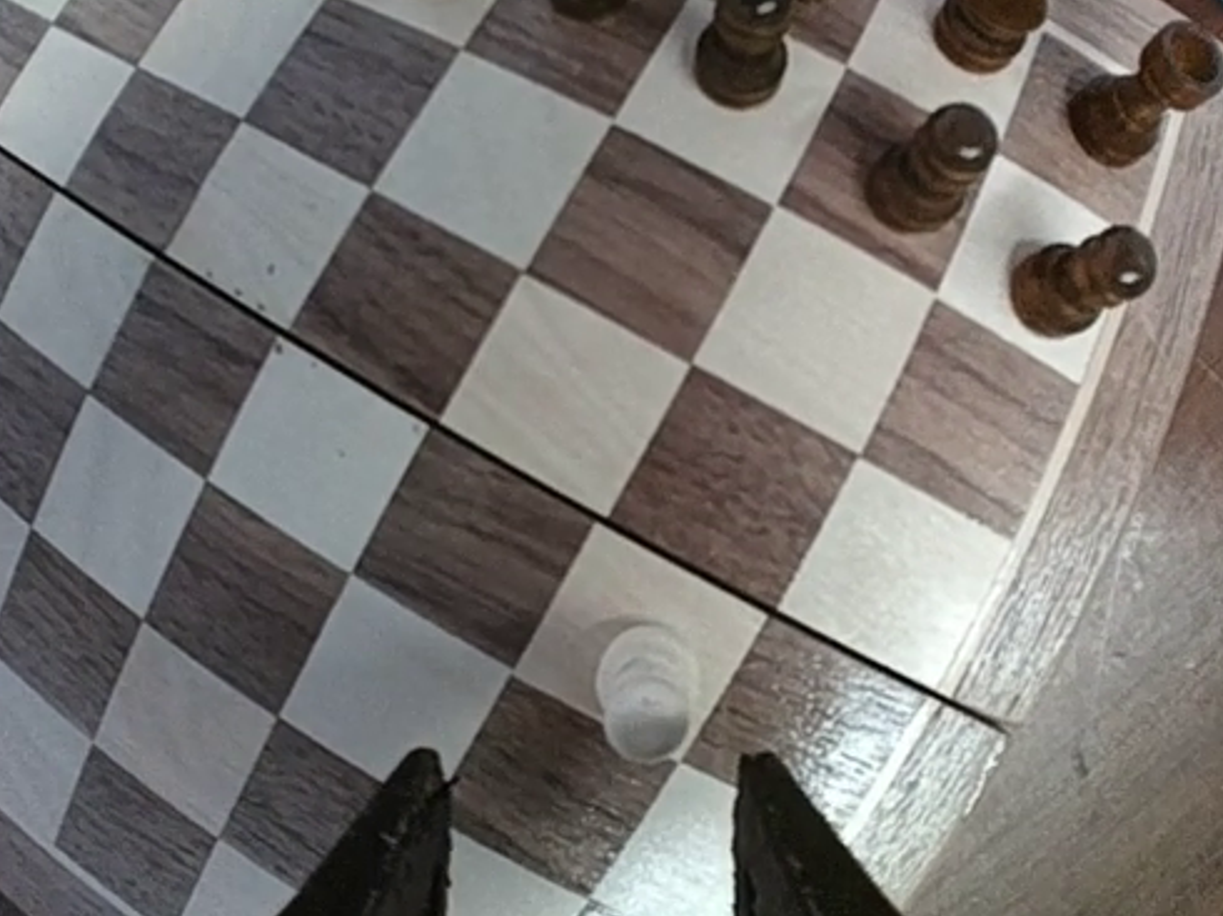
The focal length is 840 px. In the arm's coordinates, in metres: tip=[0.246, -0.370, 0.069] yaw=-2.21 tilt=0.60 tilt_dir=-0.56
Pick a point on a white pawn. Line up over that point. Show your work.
White pawn: at (647, 680)
Where the gripper would land: (604, 725)
Gap right in the picture: about 0.007 m
Gap up in the picture: about 0.011 m
Picture right, in the arm's axes = (cos(yaw), sin(yaw)) = (cos(-2.21), sin(-2.21)) = (-0.597, -0.803)
Picture up, in the arm's axes = (-sin(yaw), cos(yaw)) = (0.803, -0.597)
Move = gap right * picture right + gap up * picture up = 0.007 * (-0.597, -0.803) + 0.011 * (0.803, -0.597) = (0.005, -0.012) m
Target = tip + move = (0.246, -0.370) + (0.005, -0.012) = (0.251, -0.382) m
Length of the move = sqrt(0.005^2 + (-0.012)^2) = 0.013 m
Lined up before moving (within 0.02 m)? 0.013 < 0.02, so yes
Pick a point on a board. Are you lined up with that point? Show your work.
Board: at (308, 343)
Where the gripper would land: (604, 725)
Gap right in the picture: about -0.050 m
Gap up in the picture: about 0.062 m
Picture right, in the arm's axes = (cos(yaw), sin(yaw)) = (cos(-2.21), sin(-2.21)) = (-0.597, -0.803)
Picture up, in the arm's axes = (-sin(yaw), cos(yaw)) = (0.803, -0.597)
Move = gap right * picture right + gap up * picture up = -0.050 * (-0.597, -0.803) + 0.062 * (0.803, -0.597) = (0.080, 0.003) m
Target = tip + move = (0.246, -0.370) + (0.080, 0.003) = (0.326, -0.367) m
Length of the move = sqrt(0.080^2 + 0.003^2) = 0.080 m
Lined up (within 0.02 m)? 0.080 >= 0.02, so no
